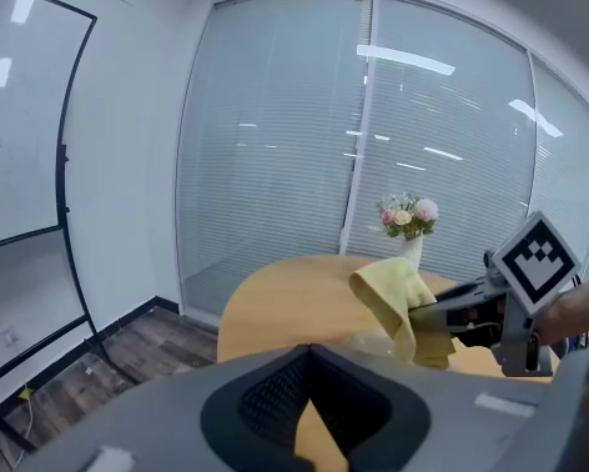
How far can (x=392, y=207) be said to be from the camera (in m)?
0.459

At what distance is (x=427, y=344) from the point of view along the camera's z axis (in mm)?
175

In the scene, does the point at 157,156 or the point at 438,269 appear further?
the point at 157,156

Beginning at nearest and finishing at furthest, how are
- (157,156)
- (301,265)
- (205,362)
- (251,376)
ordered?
(251,376)
(301,265)
(205,362)
(157,156)

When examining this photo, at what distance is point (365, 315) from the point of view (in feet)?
1.315

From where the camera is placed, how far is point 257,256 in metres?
1.074

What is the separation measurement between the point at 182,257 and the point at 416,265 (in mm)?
1363

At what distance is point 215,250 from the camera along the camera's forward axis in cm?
113.9

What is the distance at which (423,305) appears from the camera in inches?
7.33

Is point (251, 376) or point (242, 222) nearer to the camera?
point (251, 376)

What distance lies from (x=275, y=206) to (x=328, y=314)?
0.709 metres

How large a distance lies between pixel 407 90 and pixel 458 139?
0.358 m

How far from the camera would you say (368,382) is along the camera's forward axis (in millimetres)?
58

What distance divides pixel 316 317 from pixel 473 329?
0.961 feet

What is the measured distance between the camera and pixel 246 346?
27.7 cm

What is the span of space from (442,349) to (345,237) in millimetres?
784

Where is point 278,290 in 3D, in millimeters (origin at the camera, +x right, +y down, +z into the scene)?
(-42, 142, 480)

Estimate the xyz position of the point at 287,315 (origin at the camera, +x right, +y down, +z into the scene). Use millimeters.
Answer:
(-16, 167, 377)

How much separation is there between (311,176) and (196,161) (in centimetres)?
70.6

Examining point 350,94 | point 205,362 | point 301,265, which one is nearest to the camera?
point 301,265

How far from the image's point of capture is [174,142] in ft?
3.449

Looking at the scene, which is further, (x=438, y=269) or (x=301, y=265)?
(x=438, y=269)

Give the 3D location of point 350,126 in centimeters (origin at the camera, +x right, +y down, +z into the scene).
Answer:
(26.2, -54.3, 84.4)
